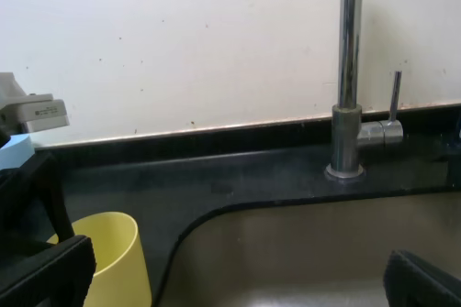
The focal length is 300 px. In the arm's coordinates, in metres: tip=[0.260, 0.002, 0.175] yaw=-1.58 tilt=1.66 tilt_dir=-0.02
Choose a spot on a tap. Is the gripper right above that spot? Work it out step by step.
Tap: at (347, 86)
Where the gripper would land: below the picture
Error right in the picture ≈ 0.103 m
Error up in the picture ≈ 0.290 m
Picture right, in the arm's axes = (cos(yaw), sin(yaw)) = (cos(-1.58), sin(-1.58)) = (-0.009, -1.000)
Picture up, in the arm's axes = (-sin(yaw), cos(yaw)) = (1.000, -0.009)
Move = error right × picture right + error up × picture up = 0.103 × (-0.009, -1.000) + 0.290 × (1.000, -0.009) = (0.289, -0.106) m
Target = tip + move = (0.260, 0.002) + (0.289, -0.106) = (0.549, -0.104) m
Distance to move = √(0.289² + (-0.106)²) = 0.308 m
Lined up (within 0.02 m)? 0.308 ≥ 0.02, so no
